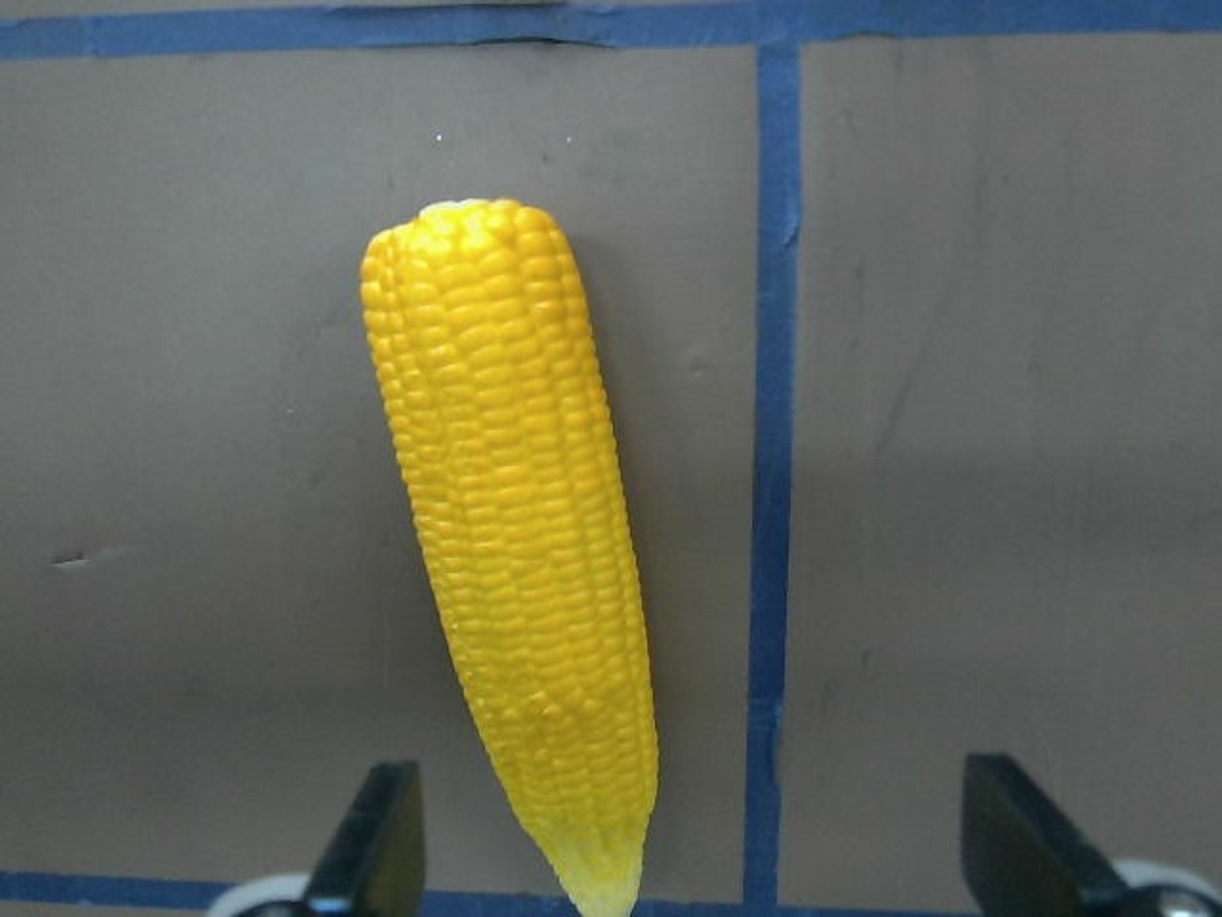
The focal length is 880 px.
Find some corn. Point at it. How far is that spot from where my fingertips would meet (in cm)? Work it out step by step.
Where the fingertips would meet: at (684, 779), depth ≈ 16.0 cm
Corn: at (478, 319), depth ≈ 18.3 cm
Ahead = object depth − fingertip depth = 18.3 − 16.0 = 2.3 cm
Right of the fingertips ≈ -4.1 cm
Down from the fingertips ≈ -8.7 cm
Distance = √(ahead² + right² + down²) = √(2.3² + (-4.1)² + (-8.7)²) = 9.9 cm
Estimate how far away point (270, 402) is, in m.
0.237
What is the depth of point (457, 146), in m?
0.223
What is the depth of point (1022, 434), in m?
0.225
